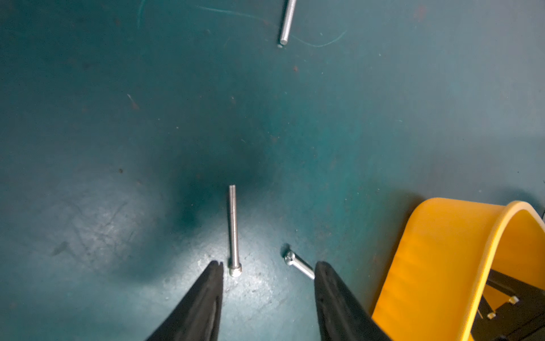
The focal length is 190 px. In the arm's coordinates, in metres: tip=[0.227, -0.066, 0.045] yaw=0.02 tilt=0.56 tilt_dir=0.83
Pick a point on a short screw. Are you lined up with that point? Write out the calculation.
Short screw: at (298, 263)
Spot straight below the gripper: (249, 242)
Gap right in the image: about 0.037 m
Gap up in the image: about -0.021 m
Image right, in the arm's axes = (cos(yaw), sin(yaw)) = (cos(0.02), sin(0.02)) = (1.000, 0.020)
Image up, in the arm's axes = (-sin(yaw), cos(yaw)) = (-0.020, 1.000)
Move = gap right * image right + gap up * image up = 0.037 * (1.000, 0.020) + (-0.021) * (-0.020, 1.000) = (0.037, -0.020) m
Target = tip + move = (0.227, -0.066) + (0.037, -0.020) = (0.264, -0.086) m
Length of the move = sqrt(0.037^2 + (-0.020)^2) = 0.042 m
Lined up (within 0.02 m)? 0.042 >= 0.02, so no
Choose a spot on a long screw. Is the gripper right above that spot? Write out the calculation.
Long screw: at (234, 230)
Spot straight below the gripper: (249, 242)
Gap right in the image: about -0.011 m
Gap up in the image: about 0.010 m
Image right, in the arm's axes = (cos(yaw), sin(yaw)) = (cos(0.02), sin(0.02)) = (1.000, 0.020)
Image up, in the arm's axes = (-sin(yaw), cos(yaw)) = (-0.020, 1.000)
Move = gap right * image right + gap up * image up = -0.011 * (1.000, 0.020) + 0.010 * (-0.020, 1.000) = (-0.011, 0.010) m
Target = tip + move = (0.227, -0.066) + (-0.011, 0.010) = (0.216, -0.056) m
Length of the move = sqrt((-0.011)^2 + 0.010^2) = 0.015 m
Lined up (within 0.02 m)? 0.015 < 0.02, so yes
